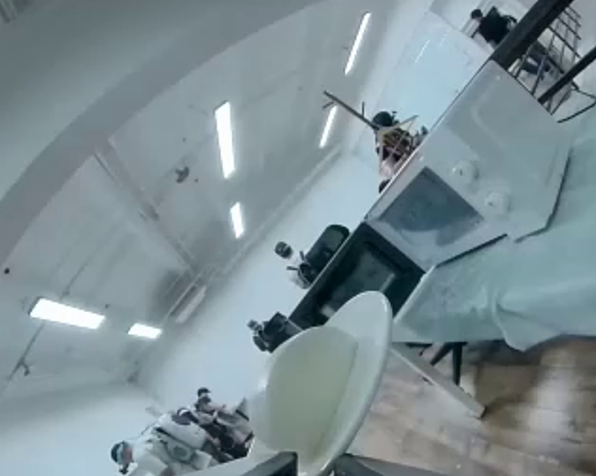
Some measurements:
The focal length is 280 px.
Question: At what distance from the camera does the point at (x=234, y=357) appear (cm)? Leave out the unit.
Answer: 469

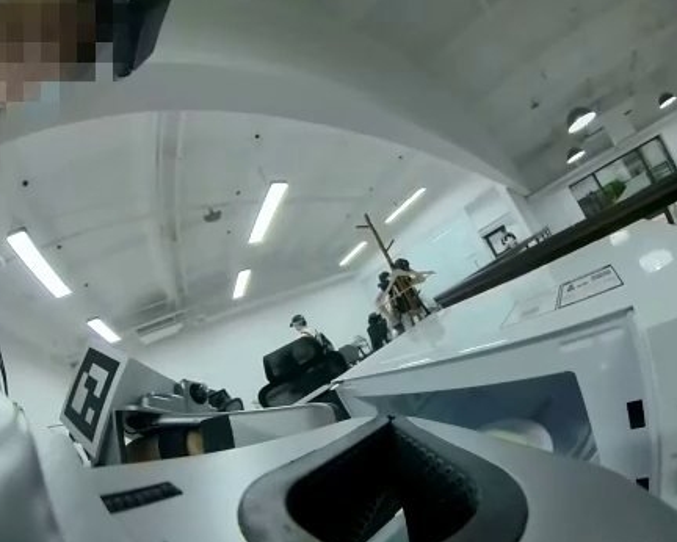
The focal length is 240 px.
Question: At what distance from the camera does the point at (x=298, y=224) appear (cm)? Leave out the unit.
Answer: 426

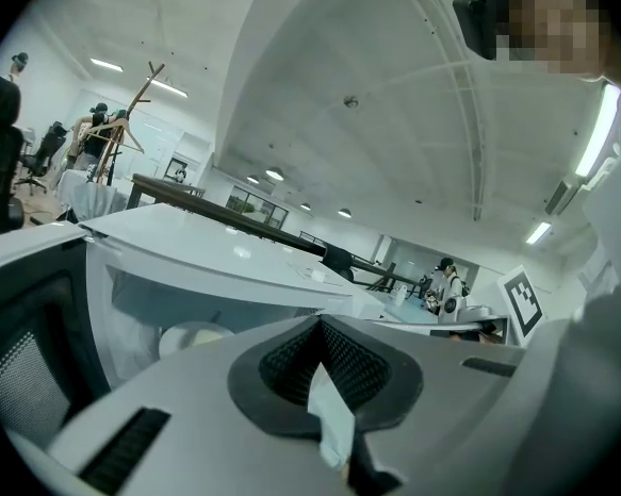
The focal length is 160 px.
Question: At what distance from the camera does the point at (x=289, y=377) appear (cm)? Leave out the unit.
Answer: 8

